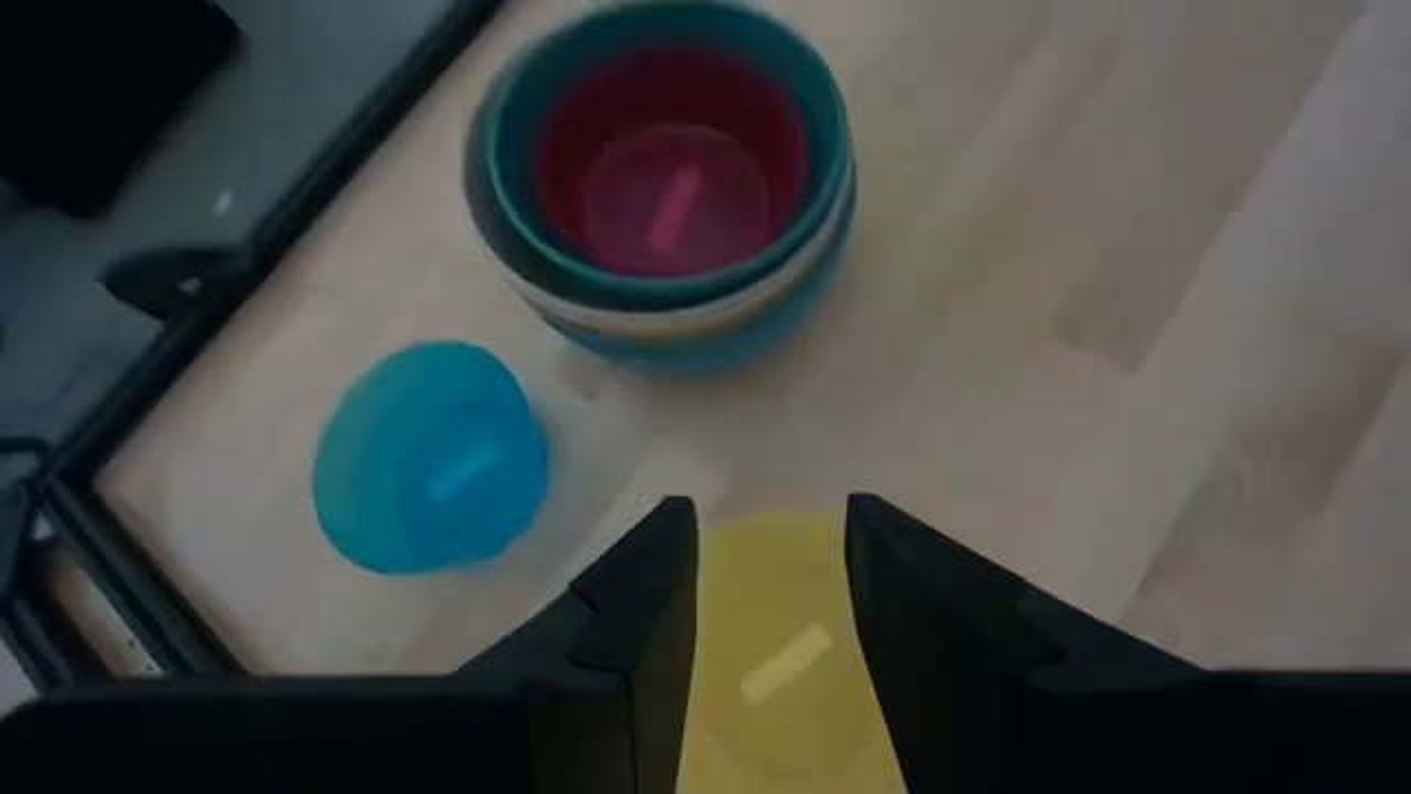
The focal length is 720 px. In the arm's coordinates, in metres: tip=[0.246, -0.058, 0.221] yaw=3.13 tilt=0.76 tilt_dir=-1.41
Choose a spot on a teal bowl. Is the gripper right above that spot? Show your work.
Teal bowl: pixel (516, 124)
Going straight down, the gripper lands at: (822, 640)
Gap right in the picture ≈ -0.114 m
Gap up in the picture ≈ 0.207 m
Picture right, in the arm's axes = (cos(yaw), sin(yaw)) = (cos(3.13), sin(3.13)) = (-1.000, 0.012)
Picture up, in the arm's axes = (-sin(yaw), cos(yaw)) = (-0.012, -1.000)
Move = gap right × picture right + gap up × picture up = -0.114 × (-1.000, 0.012) + 0.207 × (-0.012, -1.000) = (0.112, -0.208) m
New position = tip + move = (0.246, -0.058) + (0.112, -0.208) = (0.358, -0.266) m
Distance to move = √(0.112² + (-0.208)²) = 0.236 m
Lined up (within 0.02 m)? 0.236 ≥ 0.02, so no
